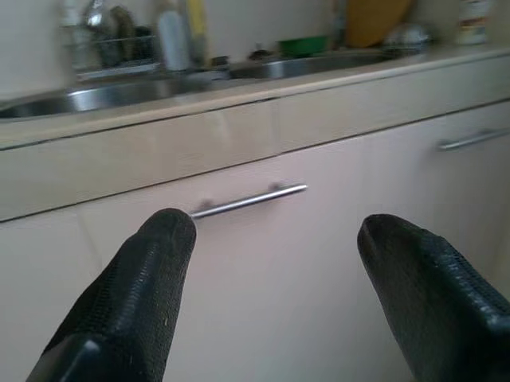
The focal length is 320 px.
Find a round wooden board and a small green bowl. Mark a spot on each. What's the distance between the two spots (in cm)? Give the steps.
Round wooden board: at (372, 19), depth ≈ 83.8 cm
Small green bowl: at (296, 48), depth ≈ 87.1 cm
Difference across the image ≈ 20.4 cm
Depth difference = 87.1 - 83.8 = 3.3 cm
Distance = √(difference across the image² + depth difference²) = √(20.4² + 3.3²) = 20.7 cm
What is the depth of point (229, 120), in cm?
36.0
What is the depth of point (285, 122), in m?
0.39
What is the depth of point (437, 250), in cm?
7.0
